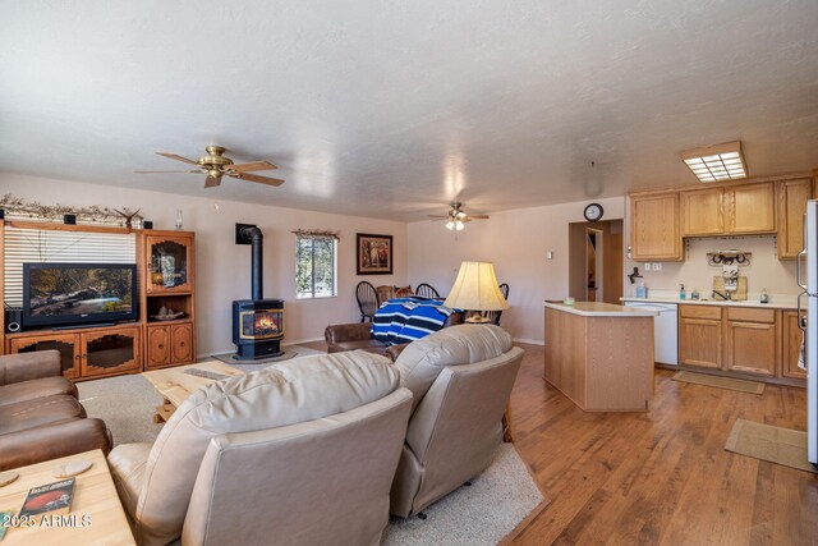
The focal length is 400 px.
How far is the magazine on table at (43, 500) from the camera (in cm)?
106.9
